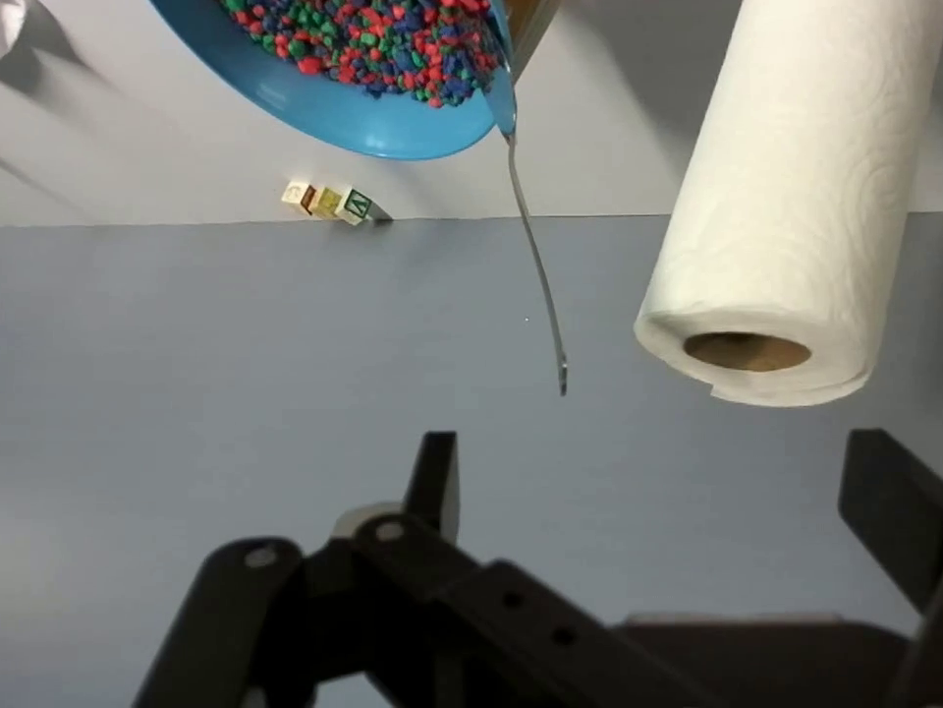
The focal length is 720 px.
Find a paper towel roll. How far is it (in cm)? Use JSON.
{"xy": [793, 198], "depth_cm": 25.9}
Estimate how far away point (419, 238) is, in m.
0.897
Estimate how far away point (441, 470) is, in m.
0.136
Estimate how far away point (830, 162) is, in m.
0.261
